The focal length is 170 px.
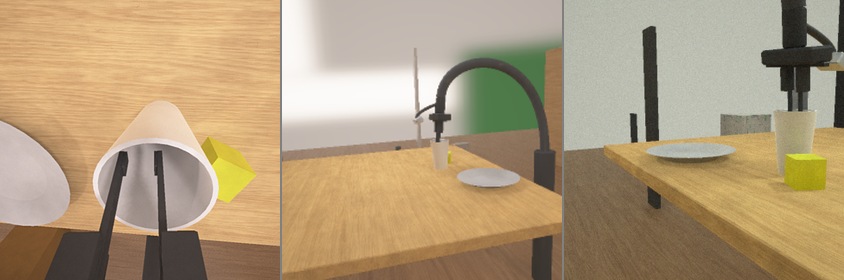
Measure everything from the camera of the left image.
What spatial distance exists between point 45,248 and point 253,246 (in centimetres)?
150.0

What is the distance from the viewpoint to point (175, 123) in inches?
4.51

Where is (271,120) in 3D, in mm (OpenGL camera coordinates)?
(152, 23, -181)

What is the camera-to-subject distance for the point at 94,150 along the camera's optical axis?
0.236 m

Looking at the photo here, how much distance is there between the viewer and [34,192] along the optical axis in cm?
28.8

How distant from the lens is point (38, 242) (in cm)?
117.6

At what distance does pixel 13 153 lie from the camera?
0.254m

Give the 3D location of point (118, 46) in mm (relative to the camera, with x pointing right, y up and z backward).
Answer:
(-21, 94, -171)

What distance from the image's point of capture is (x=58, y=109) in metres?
0.215

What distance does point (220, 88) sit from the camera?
0.174 m

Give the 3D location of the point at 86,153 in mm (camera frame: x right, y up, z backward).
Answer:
(-73, -18, -241)

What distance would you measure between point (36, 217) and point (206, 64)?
0.345 metres

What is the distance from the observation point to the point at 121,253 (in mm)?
1513

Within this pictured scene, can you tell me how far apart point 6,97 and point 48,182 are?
5.10 inches

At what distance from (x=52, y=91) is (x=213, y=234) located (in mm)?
331

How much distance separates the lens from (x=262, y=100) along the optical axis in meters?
0.172
